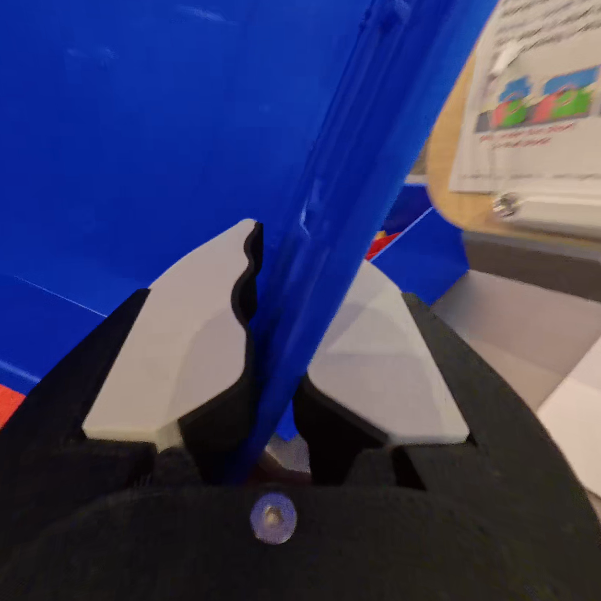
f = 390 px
camera range to point (494,520) = 6.1 cm.
camera range to point (224,468) = 10.0 cm.
camera range to point (327,33) = 13.1 cm.
camera range to point (98,19) = 13.6 cm.
camera range to point (579,280) = 36.2 cm.
